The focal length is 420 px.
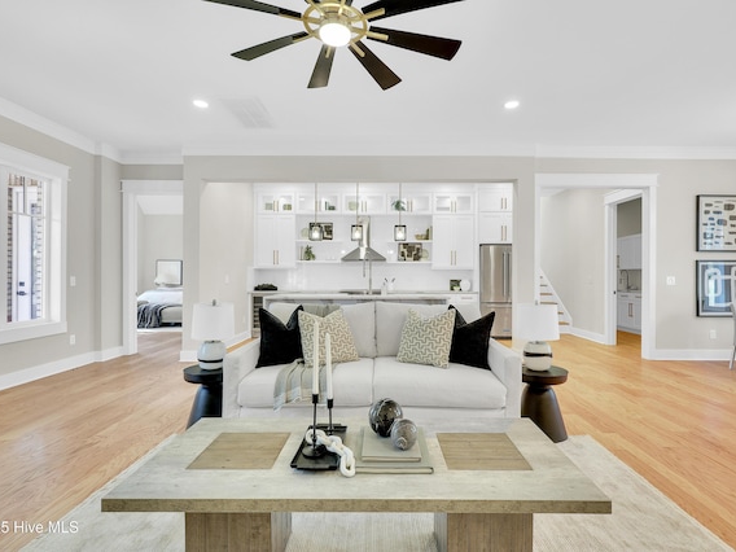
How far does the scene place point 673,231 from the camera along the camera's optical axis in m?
5.62

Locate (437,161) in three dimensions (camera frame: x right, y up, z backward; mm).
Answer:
(905, 1489, -5431)

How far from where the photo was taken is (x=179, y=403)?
12.4ft

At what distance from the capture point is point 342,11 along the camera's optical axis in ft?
6.33

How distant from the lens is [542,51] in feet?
10.5

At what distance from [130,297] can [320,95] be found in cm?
399

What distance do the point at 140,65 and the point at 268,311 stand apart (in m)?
2.31

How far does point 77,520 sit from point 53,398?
2480mm

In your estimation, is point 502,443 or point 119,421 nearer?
point 502,443

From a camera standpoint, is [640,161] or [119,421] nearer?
[119,421]

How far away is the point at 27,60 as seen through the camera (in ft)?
11.3

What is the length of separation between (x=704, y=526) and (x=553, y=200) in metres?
7.73

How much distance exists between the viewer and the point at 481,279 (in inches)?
298

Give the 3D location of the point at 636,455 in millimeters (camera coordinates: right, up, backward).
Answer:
(1766, -1178, -2711)

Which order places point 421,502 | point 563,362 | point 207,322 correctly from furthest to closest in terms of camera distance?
point 563,362 → point 207,322 → point 421,502

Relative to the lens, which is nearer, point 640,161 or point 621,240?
point 640,161

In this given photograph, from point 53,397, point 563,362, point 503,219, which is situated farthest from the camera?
point 503,219

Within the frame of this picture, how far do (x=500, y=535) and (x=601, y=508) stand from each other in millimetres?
400

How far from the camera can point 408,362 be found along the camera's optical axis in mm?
3099

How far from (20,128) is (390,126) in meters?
3.94

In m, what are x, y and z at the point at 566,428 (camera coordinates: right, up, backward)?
(1.54, -1.18, -3.21)

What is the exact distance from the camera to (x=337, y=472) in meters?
1.51

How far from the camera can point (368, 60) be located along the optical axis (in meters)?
2.32
